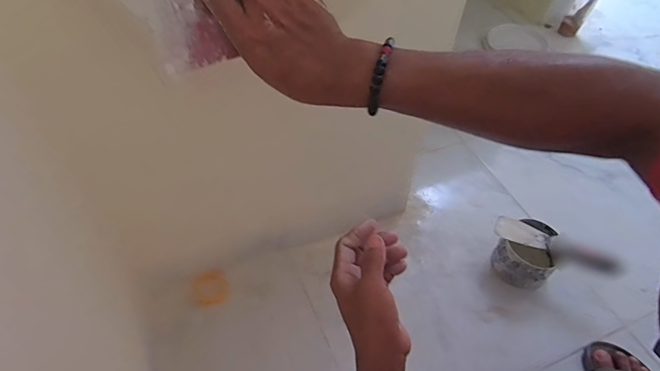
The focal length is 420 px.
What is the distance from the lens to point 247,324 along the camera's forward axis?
71.1 cm

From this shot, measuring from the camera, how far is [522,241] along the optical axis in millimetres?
736

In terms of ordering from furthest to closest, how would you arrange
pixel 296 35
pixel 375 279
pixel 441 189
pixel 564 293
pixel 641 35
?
1. pixel 641 35
2. pixel 441 189
3. pixel 564 293
4. pixel 375 279
5. pixel 296 35

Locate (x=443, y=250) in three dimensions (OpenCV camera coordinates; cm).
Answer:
(21.7, 12.5, 80.8)

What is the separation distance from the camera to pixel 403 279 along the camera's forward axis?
0.764 metres

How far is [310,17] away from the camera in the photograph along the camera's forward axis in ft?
1.089

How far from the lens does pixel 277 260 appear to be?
77.4 centimetres

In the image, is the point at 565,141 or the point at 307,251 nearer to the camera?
the point at 565,141

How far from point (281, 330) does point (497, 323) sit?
0.369 m

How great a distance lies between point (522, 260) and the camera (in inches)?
28.56

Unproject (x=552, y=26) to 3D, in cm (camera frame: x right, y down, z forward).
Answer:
(69.6, -49.8, 132.6)

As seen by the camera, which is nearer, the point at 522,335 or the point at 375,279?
the point at 375,279

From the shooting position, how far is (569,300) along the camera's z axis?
0.773 meters

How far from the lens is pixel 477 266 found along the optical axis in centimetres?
79.7

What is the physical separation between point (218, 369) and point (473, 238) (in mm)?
530

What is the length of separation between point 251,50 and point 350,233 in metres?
0.205

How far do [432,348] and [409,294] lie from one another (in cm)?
9.5

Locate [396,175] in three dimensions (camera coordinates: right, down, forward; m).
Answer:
(0.134, -0.021, 0.861)

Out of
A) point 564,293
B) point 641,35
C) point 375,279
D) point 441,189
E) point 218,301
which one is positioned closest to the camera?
point 375,279

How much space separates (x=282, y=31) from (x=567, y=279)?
73.3 cm

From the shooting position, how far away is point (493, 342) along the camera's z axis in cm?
69.9

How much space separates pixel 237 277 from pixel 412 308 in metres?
0.310

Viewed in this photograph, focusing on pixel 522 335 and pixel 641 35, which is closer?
pixel 522 335
